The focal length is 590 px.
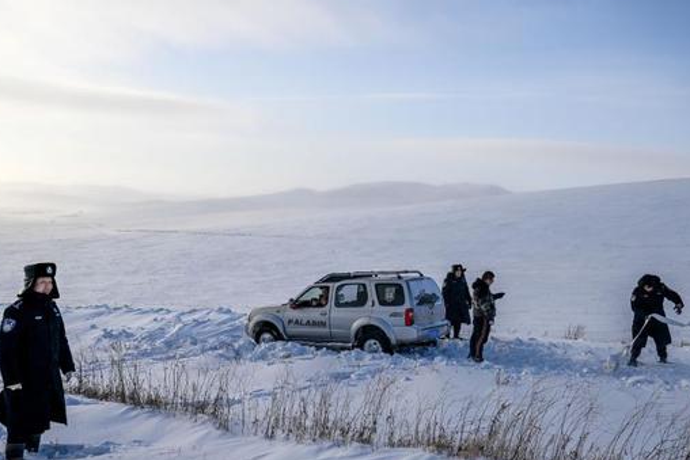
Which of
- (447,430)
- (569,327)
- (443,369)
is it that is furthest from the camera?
(569,327)

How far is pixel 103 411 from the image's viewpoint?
691 centimetres

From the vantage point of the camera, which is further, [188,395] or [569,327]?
[569,327]

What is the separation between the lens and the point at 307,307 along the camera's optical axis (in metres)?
12.8

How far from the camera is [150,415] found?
673 centimetres

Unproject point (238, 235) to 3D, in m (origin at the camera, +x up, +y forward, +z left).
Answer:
(-0.47, 46.35, 8.30)

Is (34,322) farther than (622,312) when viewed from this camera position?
No

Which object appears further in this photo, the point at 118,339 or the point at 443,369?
the point at 118,339

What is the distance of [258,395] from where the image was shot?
8.30 meters

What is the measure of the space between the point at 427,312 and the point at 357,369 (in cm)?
243

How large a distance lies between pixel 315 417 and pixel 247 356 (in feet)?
19.6

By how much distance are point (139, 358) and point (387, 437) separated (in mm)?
7617

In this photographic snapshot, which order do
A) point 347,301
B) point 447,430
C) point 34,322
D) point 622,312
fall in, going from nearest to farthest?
1. point 34,322
2. point 447,430
3. point 347,301
4. point 622,312

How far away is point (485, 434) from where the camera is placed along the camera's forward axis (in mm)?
6056

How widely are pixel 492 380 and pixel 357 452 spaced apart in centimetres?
449

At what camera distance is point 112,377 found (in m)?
8.70

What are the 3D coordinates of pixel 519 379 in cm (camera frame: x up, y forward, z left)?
(-244, 938, -284)

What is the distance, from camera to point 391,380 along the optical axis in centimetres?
849

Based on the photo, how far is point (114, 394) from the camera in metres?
7.73

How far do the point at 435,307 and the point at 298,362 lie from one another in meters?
3.22

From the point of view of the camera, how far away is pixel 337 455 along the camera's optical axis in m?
5.24

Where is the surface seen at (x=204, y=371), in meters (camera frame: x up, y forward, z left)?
(-2.43, 10.10, 2.40)

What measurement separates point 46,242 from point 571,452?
1965 inches
